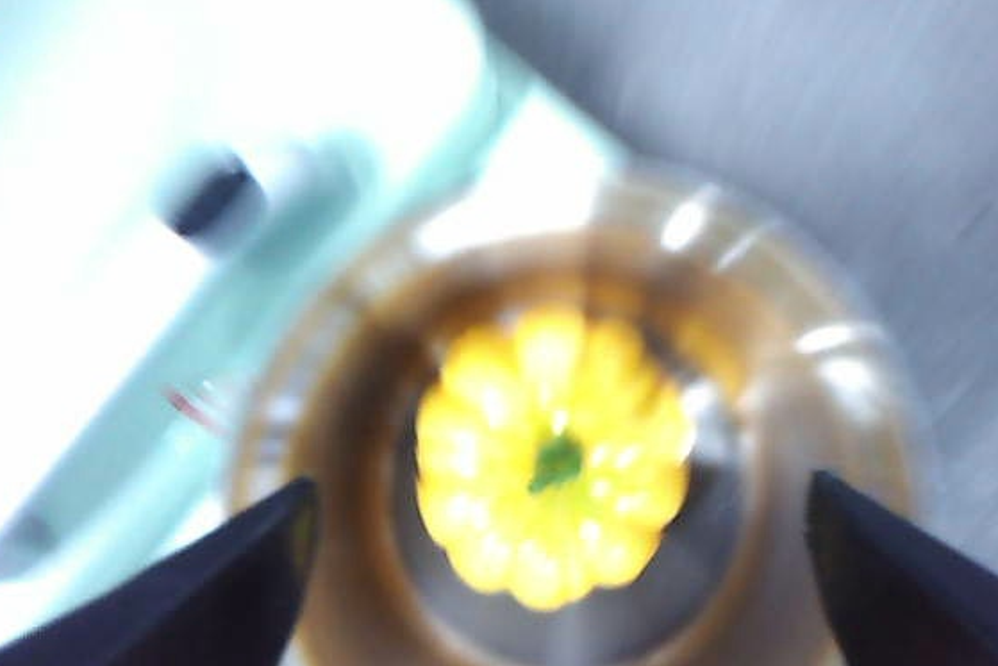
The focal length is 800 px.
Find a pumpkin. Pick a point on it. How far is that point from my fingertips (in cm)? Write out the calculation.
Where the fingertips would meet: at (566, 501), depth ≈ 12.3 cm
Pumpkin: at (550, 474), depth ≈ 20.7 cm
Forward = object depth - fingertip depth = 20.7 - 12.3 = 8.4 cm
Right of the fingertips ≈ -0.4 cm
Down from the fingertips ≈ 1.3 cm
Distance = √(forward² + right² + down²) = √(8.4² + (-0.4)² + 1.3²) = 8.5 cm
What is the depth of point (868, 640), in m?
0.102
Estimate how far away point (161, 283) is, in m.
0.192
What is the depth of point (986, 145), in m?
0.329
